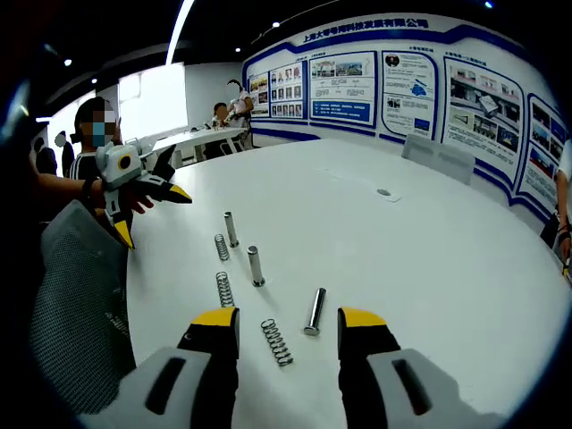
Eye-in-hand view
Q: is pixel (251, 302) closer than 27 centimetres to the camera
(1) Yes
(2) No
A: (1) Yes
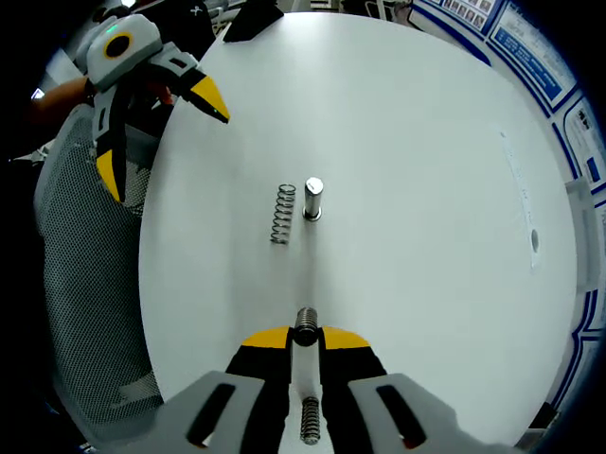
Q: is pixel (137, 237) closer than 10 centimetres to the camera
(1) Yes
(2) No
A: (2) No
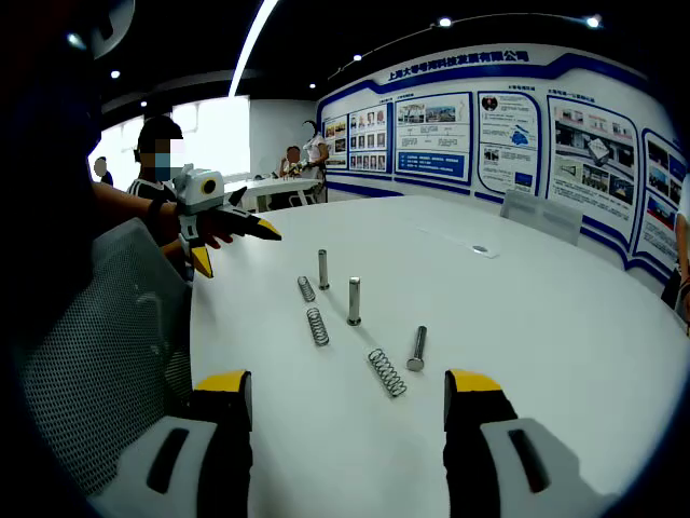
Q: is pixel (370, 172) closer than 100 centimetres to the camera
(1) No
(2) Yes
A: (1) No
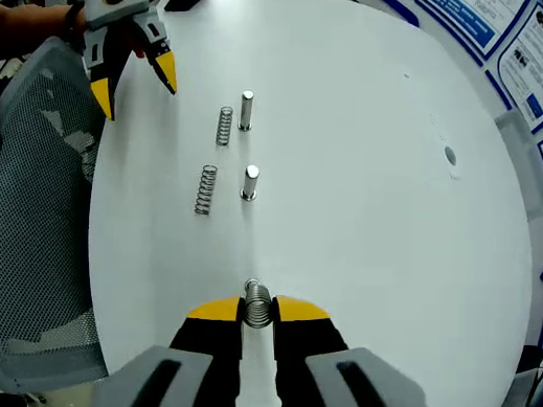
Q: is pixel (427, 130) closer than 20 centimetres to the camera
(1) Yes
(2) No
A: (2) No
